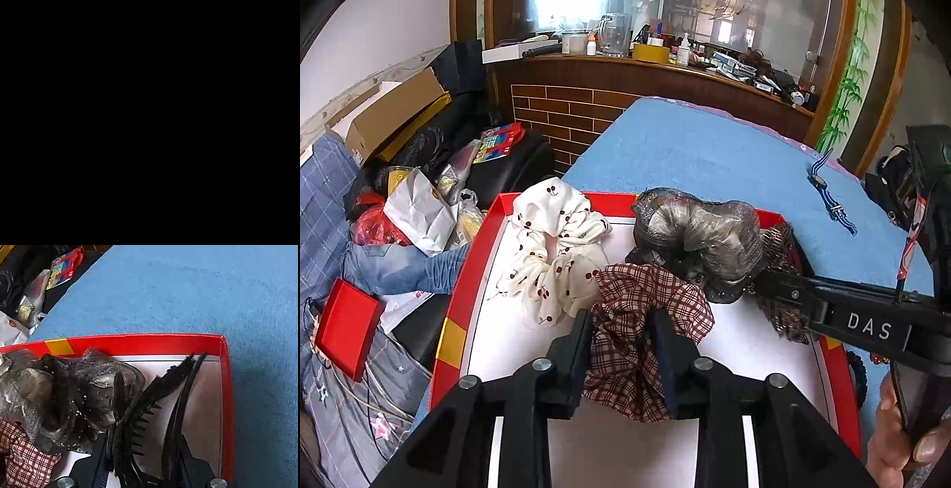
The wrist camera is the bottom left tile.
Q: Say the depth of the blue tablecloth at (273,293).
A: About 20.6 centimeters.
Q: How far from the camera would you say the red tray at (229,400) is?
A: Estimated at 12.6 centimeters.
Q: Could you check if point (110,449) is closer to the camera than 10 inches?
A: Yes.
